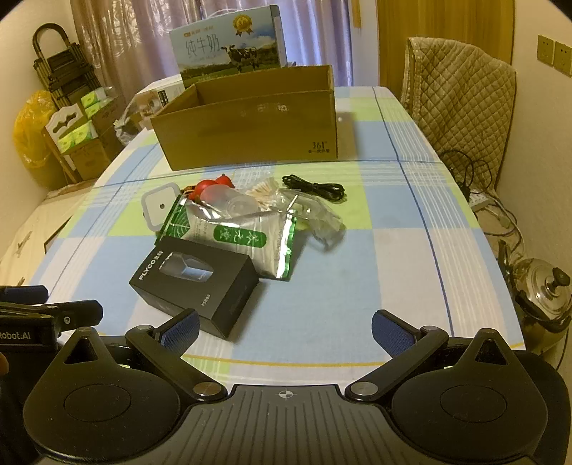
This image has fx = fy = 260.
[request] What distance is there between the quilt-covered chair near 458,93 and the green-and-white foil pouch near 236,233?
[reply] around 807 millimetres
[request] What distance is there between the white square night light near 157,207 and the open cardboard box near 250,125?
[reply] around 202 millimetres
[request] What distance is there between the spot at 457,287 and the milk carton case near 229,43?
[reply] around 686 millimetres
